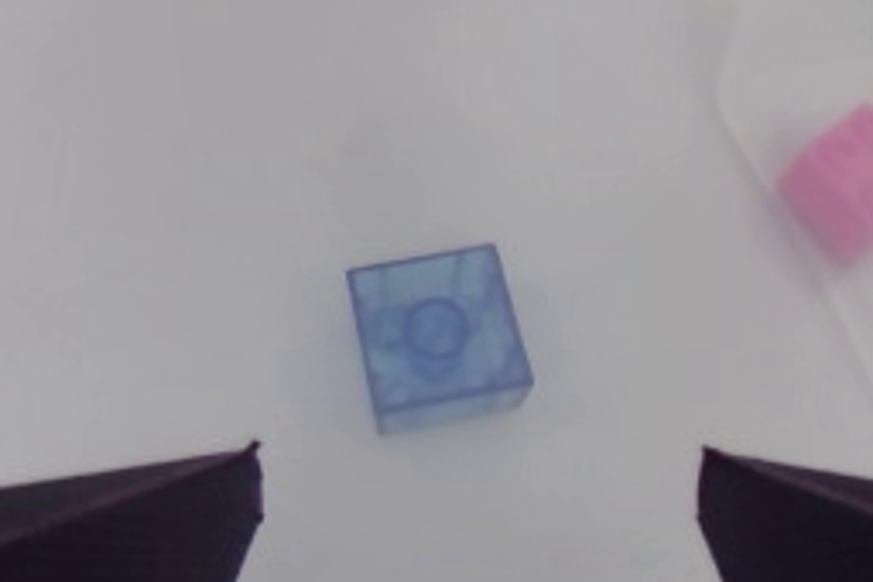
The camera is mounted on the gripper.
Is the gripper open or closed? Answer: The gripper is open.
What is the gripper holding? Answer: Nothing at all
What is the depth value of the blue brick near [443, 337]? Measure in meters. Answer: 0.155m
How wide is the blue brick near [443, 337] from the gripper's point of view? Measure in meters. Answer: 0.031m
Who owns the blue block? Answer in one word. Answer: Unknown
